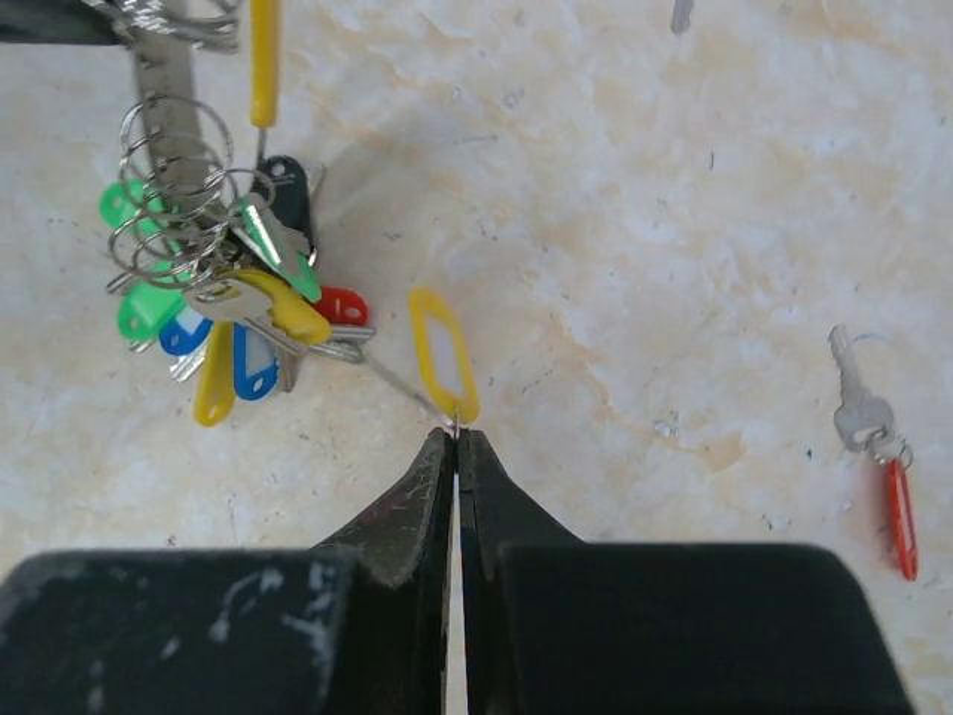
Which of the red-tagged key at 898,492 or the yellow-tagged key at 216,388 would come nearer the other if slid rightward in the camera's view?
the yellow-tagged key

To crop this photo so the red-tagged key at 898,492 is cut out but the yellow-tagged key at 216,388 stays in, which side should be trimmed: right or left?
right

